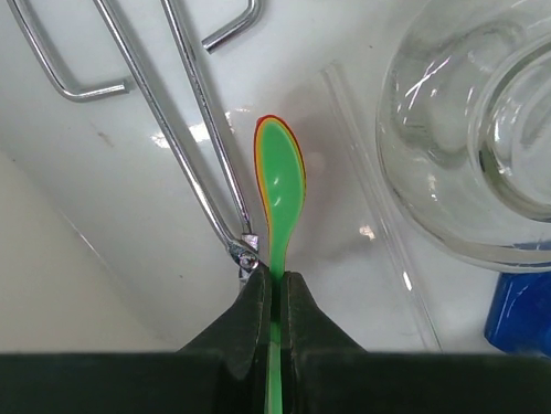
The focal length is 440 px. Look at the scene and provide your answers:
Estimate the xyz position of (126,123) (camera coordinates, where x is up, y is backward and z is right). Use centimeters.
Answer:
(3.0, -15.7, -5.3)

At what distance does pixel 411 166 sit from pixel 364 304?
3.21 inches

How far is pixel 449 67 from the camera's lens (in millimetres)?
99

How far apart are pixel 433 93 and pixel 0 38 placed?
0.14m

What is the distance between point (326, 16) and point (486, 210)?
80mm

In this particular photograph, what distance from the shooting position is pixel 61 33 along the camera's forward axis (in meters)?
0.15

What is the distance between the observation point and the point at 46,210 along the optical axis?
0.17 metres

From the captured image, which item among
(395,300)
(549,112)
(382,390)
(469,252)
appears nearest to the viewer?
(382,390)

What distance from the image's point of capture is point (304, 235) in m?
0.17

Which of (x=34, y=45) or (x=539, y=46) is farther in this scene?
(x=34, y=45)

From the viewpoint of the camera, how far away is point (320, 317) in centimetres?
9.8

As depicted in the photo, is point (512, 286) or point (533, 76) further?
point (512, 286)

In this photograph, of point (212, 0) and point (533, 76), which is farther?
point (212, 0)

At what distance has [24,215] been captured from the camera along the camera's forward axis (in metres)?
0.17

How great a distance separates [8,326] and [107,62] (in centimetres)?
12.8

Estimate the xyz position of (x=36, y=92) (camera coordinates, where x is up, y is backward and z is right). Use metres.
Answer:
(0.041, -0.156, -0.084)

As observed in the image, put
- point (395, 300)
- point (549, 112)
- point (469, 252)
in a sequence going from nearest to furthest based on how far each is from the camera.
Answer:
1. point (549, 112)
2. point (469, 252)
3. point (395, 300)

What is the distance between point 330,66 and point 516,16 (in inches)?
2.53

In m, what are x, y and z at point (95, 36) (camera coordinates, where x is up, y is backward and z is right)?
(0.057, -0.148, -0.060)

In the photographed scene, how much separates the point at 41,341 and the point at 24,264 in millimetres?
39

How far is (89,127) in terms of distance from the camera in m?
0.16

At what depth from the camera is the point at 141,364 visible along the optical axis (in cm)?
3.4

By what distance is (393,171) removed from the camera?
11.5cm
